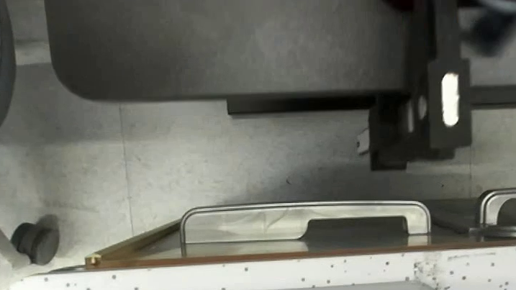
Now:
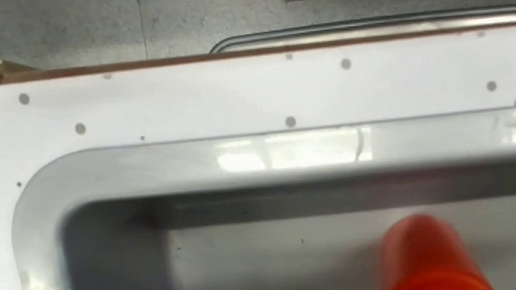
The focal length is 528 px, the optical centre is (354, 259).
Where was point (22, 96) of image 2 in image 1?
[113, 276]
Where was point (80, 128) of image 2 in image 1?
[136, 289]
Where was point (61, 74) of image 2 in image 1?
[129, 265]
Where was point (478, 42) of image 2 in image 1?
[298, 264]
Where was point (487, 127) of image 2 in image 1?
out of view
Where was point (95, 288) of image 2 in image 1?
out of view
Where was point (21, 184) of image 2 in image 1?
out of view
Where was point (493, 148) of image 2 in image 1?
out of view
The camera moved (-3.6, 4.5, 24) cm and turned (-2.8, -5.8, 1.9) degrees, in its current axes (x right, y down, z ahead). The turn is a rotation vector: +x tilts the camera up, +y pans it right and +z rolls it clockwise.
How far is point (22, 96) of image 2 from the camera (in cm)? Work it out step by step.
Match in image 1: (113, 276)
Lens distortion: small
Corrected for the turn = (113, 276) rotated by (2.8, 5.8, -1.9) degrees = (175, 257)
Parallax in y = 257 - 96 = 161 px
Pixels from centre = 257 - 259 = -2 px
Depth = (focal length * move down - pixels from centre * move ahead) / parallax = (528 * 4.5 - (-2) * 24) / 161 = (2376 - (-48)) / 161 = 2424 / 161 = 15.1 cm
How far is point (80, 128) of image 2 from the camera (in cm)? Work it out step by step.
Match in image 1: (136, 289)
Lens distortion: small
Corrected for the turn = (136, 289) rotated by (2.8, 5.8, -1.9) degrees = (197, 269)
Parallax in y = 269 - 128 = 141 px
Pixels from centre = 269 - 259 = 10 px
Depth = (focal length * move down - pixels from centre * move ahead) / parallax = (528 * 4.5 - 10 * 24) / 141 = (2376 - 240) / 141 = 2136 / 141 = 15.1 cm
